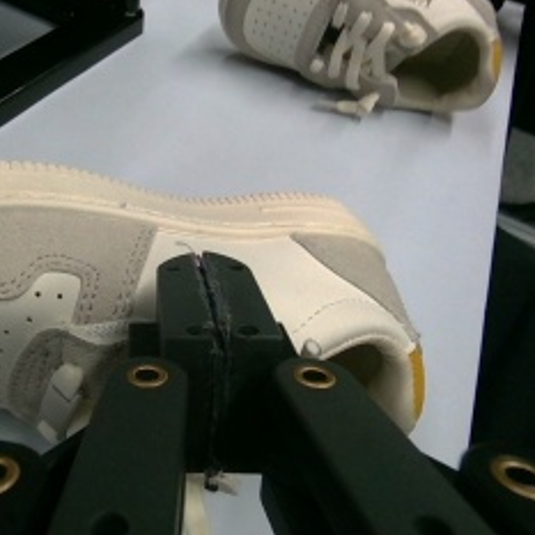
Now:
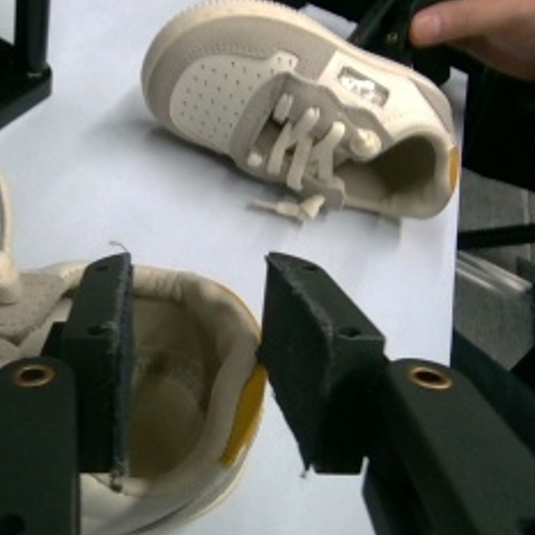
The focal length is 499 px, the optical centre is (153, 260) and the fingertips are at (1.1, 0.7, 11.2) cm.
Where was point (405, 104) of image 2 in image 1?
[448, 3]
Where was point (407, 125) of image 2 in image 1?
[450, 20]
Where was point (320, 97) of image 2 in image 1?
[371, 2]
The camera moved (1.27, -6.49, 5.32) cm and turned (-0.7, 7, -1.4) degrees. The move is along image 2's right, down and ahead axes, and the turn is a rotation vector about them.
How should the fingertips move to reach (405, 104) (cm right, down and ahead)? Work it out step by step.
Match in image 1: (448, 3)
Lens distortion: small
Corrected for the turn = (448, 3) rotated by (0.7, -7, 1.4) degrees = (378, 18)
Parallax in y = 18 - 104 = -86 px
Pixels from centre = 18 - 260 = -242 px
Depth = (focal length * move down - pixels from centre * move ahead) / parallax = (499 * (-6.49) - (-242) * 5.32) / (-86) = (-3238.51 - (-1287.44)) / (-86) = -1951.07 / (-86) = 22.7 cm
Right of the camera = (x - centre x) * depth / focal length = (405 - 153) * 22.7 / 499 = 11.5 cm
Down from the camera = (y - centre y) * depth / focal length = (104 - 260) * 22.7 / 499 = -7.1 cm
Offset = (right, down, depth) - fingertips = (11.5, -7.1, 22.7) - (1.1, 0.7, 11.2) = (10.4, -7.8, 11.5) cm
Between the fingers? no
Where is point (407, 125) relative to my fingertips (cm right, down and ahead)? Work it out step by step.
Match in image 1: (450, 20)
Lens distortion: small
Corrected for the turn = (450, 20) rotated by (0.7, -7, 1.4) degrees = (379, 34)
Parallax in y = 34 - 125 = -91 px
Pixels from centre = 34 - 260 = -226 px
Depth = (focal length * move down - pixels from centre * move ahead) / parallax = (499 * (-6.49) - (-226) * 5.32) / (-91) = (-3238.51 - (-1202.32)) / (-91) = -2036.19 / (-91) = 22.4 cm
Right of the camera ~ 11.5 cm
Down from the camera ~ -6.2 cm
Offset = (right, down, depth) - fingertips = (11.5, -6.2, 22.4) - (1.1, 0.7, 11.2) = (10.4, -6.9, 11.2) cm
Between the fingers? no
